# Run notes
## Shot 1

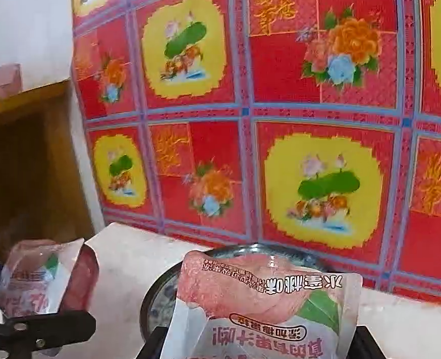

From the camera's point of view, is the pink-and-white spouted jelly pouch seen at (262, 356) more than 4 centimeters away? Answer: yes
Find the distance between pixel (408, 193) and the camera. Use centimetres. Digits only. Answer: 22.7
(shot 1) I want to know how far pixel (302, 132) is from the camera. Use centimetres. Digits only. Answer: 27.0
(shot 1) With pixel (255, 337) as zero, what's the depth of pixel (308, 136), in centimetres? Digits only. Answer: 18.5
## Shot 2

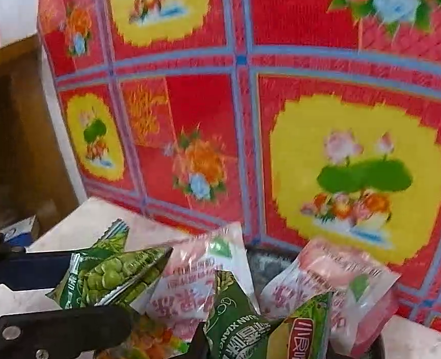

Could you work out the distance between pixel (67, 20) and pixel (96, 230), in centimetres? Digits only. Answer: 23.5
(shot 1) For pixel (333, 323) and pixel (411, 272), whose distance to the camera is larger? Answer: pixel (411, 272)
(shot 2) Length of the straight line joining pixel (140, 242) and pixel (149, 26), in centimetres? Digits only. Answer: 19.0
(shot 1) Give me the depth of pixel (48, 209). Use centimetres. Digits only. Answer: 54.6
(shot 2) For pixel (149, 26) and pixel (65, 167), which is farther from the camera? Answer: pixel (65, 167)
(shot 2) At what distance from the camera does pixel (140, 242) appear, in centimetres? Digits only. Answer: 28.4
